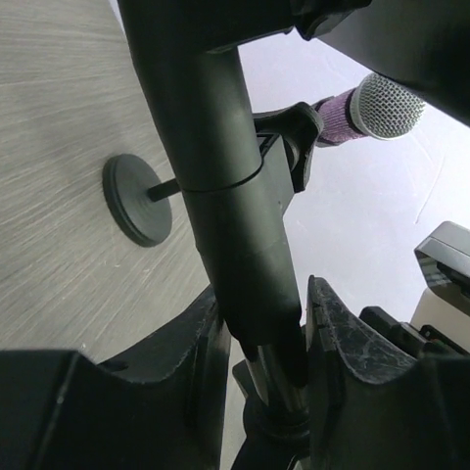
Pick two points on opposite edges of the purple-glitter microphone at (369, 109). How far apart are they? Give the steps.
Actual span ≈ 4.2 cm
Opposite edges: (366, 77), (372, 136)
Span in pixels = √((372 - 366)² + (136 - 77)²) = 59 px
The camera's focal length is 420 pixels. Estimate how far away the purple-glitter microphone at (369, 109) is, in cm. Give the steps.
Depth = focal length · actual span / span in pixels = 420 · 4.2 / 59 = 29.9 cm
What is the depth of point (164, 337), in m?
0.089
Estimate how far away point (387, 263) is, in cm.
71.1
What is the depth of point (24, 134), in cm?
35.0
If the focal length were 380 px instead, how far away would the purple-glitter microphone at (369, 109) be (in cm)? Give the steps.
Depth = focal length · actual span / span in pixels = 380 · 4.2 / 59 = 27.1 cm
